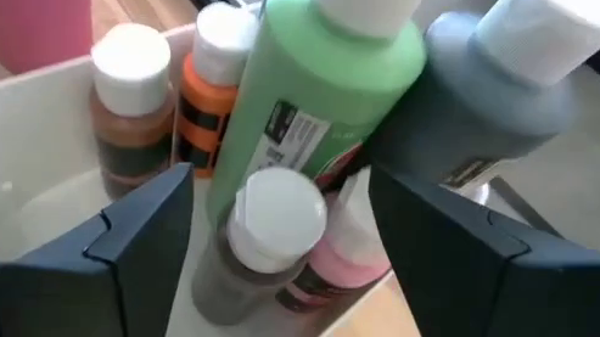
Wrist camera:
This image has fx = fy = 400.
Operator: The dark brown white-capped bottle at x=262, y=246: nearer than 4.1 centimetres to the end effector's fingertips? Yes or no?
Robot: Yes.
